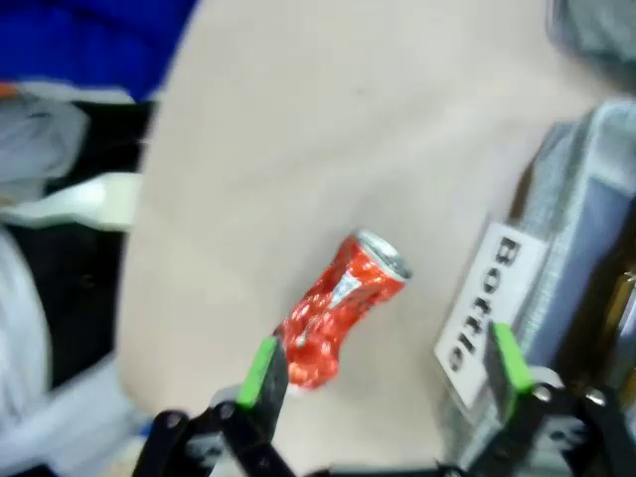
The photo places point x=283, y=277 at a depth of 290 mm.
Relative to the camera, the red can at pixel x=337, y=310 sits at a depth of 241 mm.
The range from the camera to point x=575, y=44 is 196 mm.
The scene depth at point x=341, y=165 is 268 mm.
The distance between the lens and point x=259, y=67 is 279 mm.
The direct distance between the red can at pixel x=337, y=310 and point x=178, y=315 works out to 171 mm.
